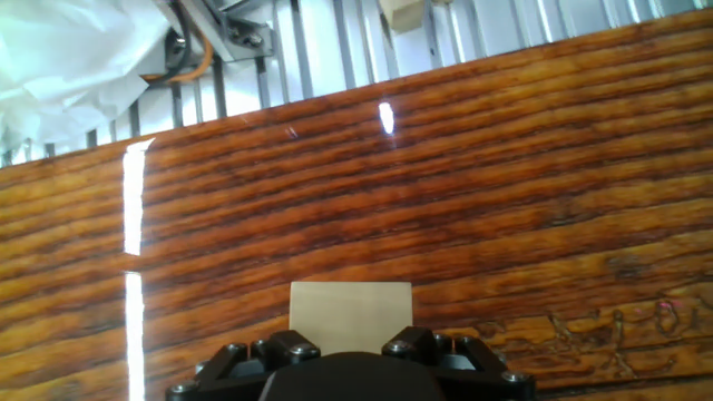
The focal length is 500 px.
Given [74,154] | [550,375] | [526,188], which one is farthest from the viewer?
[74,154]

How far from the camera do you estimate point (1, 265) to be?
1.429ft

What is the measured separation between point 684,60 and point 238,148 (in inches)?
15.68

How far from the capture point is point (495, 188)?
1.403ft

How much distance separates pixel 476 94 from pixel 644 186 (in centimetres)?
15.9

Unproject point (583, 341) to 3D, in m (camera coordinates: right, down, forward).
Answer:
(0.176, 0.115, 0.400)

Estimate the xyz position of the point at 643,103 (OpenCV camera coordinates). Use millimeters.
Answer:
(244, -80, 436)

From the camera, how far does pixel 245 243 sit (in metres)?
0.429

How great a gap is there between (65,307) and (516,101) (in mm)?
424

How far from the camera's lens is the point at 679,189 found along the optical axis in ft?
1.375

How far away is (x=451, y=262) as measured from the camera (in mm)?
417

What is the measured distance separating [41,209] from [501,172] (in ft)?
1.320

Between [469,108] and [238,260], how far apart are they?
23.9 centimetres

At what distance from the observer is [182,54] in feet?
1.492

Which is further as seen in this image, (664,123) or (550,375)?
(664,123)

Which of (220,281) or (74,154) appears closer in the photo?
(220,281)

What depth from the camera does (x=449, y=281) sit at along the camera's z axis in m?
0.414

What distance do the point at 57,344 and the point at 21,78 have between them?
0.708 feet

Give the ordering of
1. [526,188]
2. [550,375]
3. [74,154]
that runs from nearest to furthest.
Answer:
[550,375], [526,188], [74,154]

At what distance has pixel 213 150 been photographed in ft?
1.468

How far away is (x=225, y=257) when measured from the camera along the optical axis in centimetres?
42.7

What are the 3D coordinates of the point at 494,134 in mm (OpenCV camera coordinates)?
(116, -53, 437)
